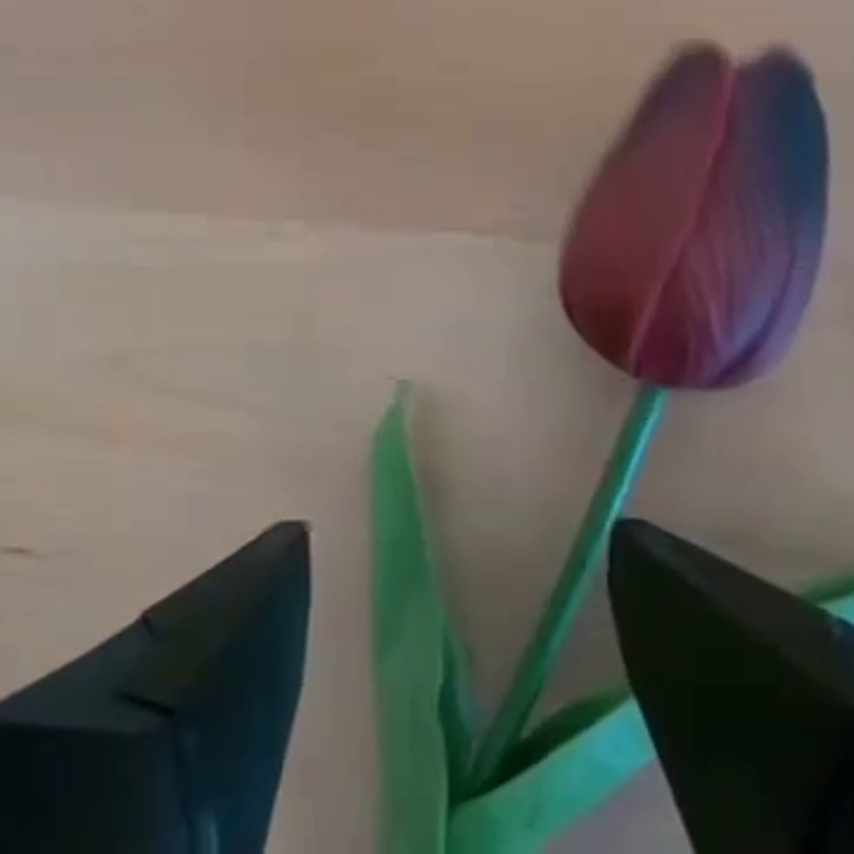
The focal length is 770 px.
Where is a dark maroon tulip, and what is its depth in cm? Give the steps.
Position in the image: (689, 269)
Edges: (581, 208), (824, 225)
Size in the image = √((824 − 581)² + (225 − 208)²) = 244 px
Physical size ≈ 3.4 cm
Distance = focal length × physical size ÷ size in the image = 770 × 3.4 ÷ 244 = 10.7 cm
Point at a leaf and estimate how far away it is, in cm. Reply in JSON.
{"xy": [425, 708], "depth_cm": 13.9}
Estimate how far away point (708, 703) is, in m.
0.084
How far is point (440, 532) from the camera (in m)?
0.140
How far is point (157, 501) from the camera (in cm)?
15.7
